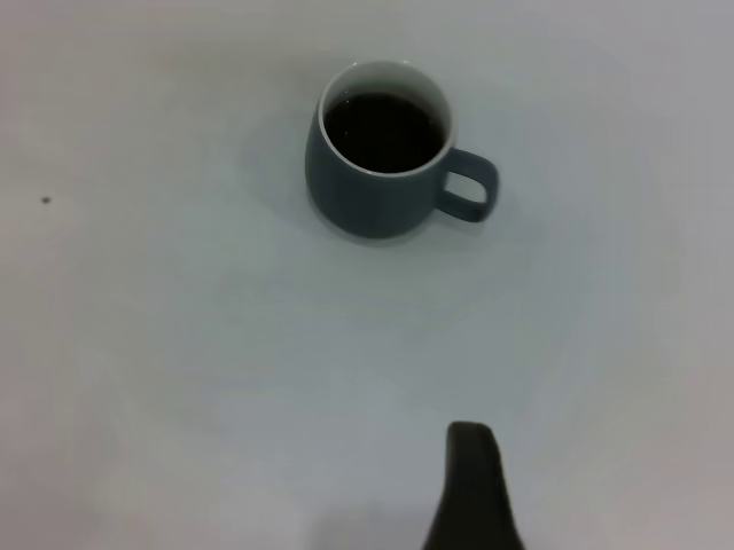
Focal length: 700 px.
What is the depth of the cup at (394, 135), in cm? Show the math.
Real size: about 10.5 cm
Opposite edges: (382, 61), (410, 228)
Apparent size = sqrt((410 - 382)^2 + (228 - 61)^2) = 169 px
Depth = focal length * real size / apparent size = 700 * 10.5 / 169 = 43.5 cm
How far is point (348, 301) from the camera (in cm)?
44.8
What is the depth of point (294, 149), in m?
0.483
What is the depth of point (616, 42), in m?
0.544
